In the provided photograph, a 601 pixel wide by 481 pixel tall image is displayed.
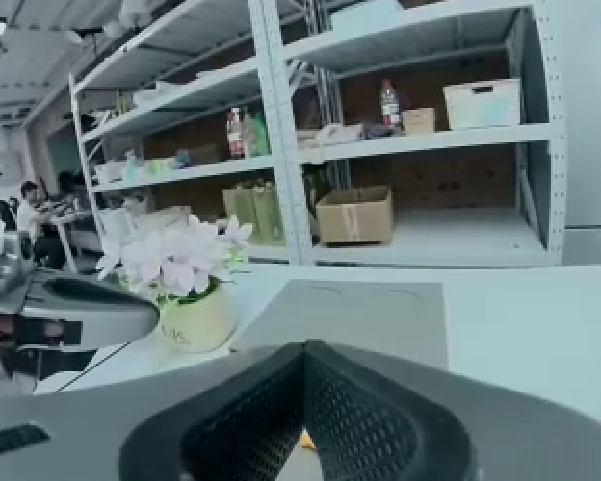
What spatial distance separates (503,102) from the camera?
724 millimetres

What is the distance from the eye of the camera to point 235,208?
54.47 inches

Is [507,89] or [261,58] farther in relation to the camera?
[261,58]

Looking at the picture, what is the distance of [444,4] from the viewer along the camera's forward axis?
26.19 inches

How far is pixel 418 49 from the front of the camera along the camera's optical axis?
43.49 inches

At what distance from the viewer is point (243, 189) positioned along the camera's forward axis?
4.368ft

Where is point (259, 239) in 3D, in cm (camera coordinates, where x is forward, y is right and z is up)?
(140.1, -19.9, 0.2)

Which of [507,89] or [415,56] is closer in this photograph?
[507,89]

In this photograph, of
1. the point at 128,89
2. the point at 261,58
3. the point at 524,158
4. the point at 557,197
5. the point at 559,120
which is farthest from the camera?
the point at 128,89

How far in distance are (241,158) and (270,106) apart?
0.31 meters

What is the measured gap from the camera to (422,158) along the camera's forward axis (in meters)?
1.45

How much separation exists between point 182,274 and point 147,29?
5.381 feet

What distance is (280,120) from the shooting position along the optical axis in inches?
42.95

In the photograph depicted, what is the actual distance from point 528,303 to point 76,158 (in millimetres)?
3665

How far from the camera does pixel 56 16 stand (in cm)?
183.2

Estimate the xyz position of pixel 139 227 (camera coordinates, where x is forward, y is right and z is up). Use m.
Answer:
(1.902, -1.125, 0.067)

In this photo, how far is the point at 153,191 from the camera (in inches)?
103.37

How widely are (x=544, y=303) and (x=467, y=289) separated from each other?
122mm

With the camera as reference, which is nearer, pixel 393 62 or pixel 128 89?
pixel 393 62

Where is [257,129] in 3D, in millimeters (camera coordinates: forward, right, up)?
(1437, -228, 573)

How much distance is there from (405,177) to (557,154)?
878 millimetres

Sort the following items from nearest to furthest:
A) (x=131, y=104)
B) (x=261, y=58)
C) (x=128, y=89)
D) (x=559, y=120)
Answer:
(x=559, y=120)
(x=261, y=58)
(x=131, y=104)
(x=128, y=89)

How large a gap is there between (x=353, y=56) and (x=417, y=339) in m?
1.24
